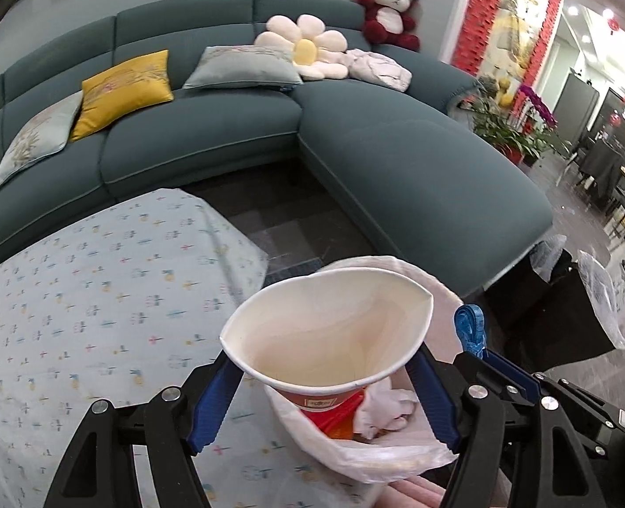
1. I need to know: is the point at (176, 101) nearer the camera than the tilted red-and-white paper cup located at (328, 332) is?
no
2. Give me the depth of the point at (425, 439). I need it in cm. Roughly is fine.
~24 centimetres
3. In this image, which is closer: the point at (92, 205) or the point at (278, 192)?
the point at (92, 205)
